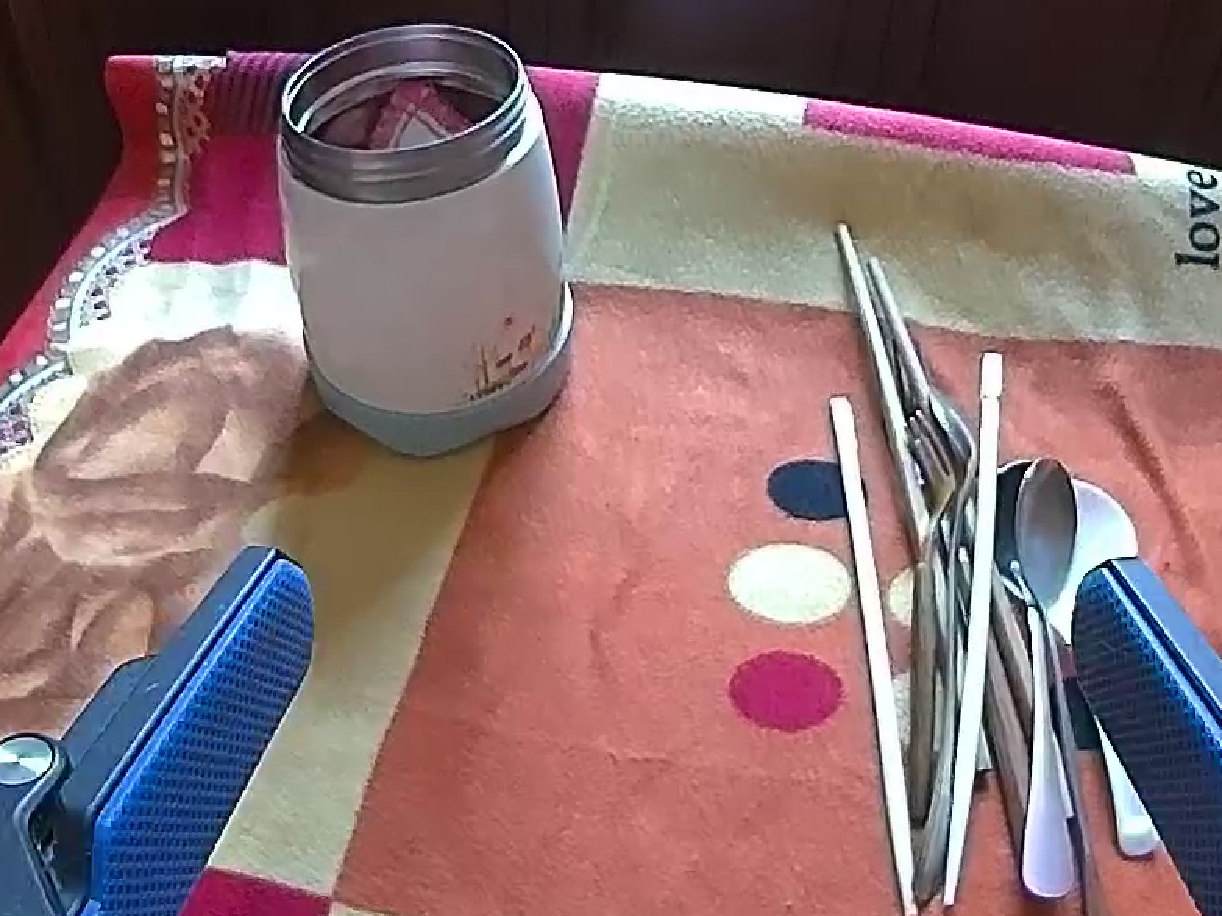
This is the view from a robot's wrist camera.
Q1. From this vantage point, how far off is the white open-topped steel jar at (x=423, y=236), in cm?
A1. Roughly 28.4 cm from the viewpoint.

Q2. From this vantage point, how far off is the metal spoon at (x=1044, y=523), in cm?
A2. Roughly 32.0 cm from the viewpoint.

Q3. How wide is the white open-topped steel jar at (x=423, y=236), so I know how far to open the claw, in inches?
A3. 3.7 in, roughly.

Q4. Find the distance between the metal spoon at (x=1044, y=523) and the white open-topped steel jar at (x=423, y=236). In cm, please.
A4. It's about 23.1 cm.

